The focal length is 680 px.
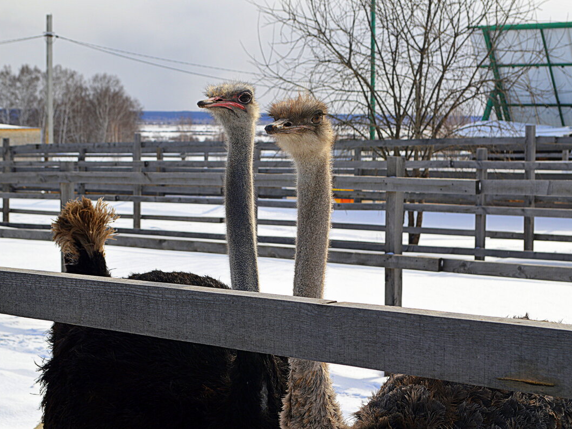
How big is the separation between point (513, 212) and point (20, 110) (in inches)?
2189

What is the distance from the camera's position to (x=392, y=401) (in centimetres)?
217

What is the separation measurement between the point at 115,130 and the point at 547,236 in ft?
174

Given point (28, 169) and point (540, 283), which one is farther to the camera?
point (28, 169)

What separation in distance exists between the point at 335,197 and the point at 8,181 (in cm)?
400

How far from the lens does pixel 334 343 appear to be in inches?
54.8

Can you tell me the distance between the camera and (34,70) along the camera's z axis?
57769 mm

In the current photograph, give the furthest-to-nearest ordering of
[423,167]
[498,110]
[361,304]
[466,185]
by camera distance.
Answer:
[498,110]
[423,167]
[466,185]
[361,304]

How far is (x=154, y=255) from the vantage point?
898 cm

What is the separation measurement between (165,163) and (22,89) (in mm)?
52657

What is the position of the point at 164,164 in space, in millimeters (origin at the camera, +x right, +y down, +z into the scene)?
(-1817, -742, 10111)

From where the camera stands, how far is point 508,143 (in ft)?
28.8

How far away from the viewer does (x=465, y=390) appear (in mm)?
2167

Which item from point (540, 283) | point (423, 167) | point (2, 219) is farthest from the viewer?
point (2, 219)

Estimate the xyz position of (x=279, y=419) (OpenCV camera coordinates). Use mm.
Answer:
(-20, 677, 2238)

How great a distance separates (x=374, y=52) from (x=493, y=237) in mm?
2818

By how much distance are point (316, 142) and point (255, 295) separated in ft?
2.96

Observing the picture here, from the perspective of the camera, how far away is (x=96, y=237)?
3007 mm

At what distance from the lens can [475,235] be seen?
25.5 feet

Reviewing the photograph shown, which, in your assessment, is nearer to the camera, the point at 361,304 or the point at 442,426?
the point at 361,304

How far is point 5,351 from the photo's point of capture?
4548 mm

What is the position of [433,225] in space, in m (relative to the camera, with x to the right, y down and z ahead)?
(2.71, 0.20, 12.52)

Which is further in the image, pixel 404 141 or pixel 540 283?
pixel 404 141
